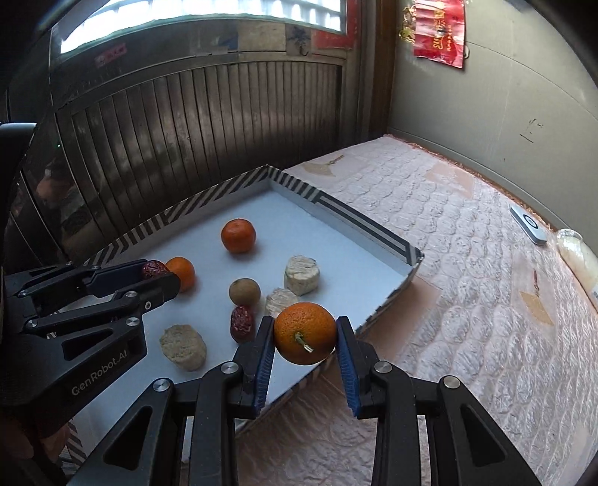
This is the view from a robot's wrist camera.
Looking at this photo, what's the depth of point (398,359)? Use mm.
From the viewpoint of this photo, point (398,359) is 151mm away.
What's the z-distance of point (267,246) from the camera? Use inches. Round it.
From the viewpoint of this photo, point (267,246) is 9in away.
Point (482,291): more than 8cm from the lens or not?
yes
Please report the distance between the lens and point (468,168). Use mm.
The distance between the lens and point (468,168) is 425mm.
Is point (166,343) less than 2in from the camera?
no
